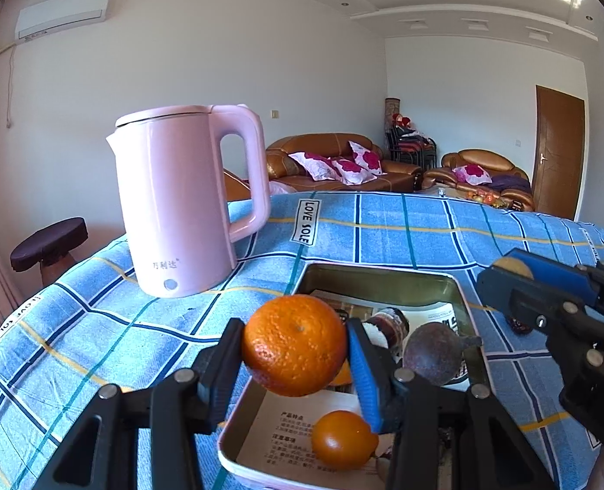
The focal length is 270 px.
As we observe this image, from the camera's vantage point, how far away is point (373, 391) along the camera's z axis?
7.2cm

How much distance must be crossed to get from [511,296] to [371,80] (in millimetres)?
4502

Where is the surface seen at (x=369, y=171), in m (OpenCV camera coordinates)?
(0.757, -0.824, 2.816)

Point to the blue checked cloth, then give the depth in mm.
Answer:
(410,230), 380 mm

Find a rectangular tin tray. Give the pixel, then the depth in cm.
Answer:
(378, 273), 24.9 cm

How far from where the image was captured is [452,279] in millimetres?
224

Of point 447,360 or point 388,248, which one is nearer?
point 447,360

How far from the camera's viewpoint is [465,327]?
181mm

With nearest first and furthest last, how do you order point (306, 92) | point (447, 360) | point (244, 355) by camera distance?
1. point (244, 355)
2. point (447, 360)
3. point (306, 92)

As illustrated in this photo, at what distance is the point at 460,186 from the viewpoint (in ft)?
8.947

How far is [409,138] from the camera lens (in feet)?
11.525

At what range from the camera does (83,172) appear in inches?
55.96

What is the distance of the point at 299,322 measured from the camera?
104mm

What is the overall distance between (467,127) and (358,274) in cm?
433.8

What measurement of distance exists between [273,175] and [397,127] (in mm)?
2447

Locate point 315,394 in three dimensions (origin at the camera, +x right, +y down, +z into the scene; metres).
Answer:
(0.011, 0.108, 0.170)

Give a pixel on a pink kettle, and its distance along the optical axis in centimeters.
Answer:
(189, 204), 26.9 centimeters

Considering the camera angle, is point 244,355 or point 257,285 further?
point 257,285

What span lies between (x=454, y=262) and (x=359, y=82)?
3970 millimetres

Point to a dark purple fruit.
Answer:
[434, 353]

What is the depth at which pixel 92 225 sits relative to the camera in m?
1.577
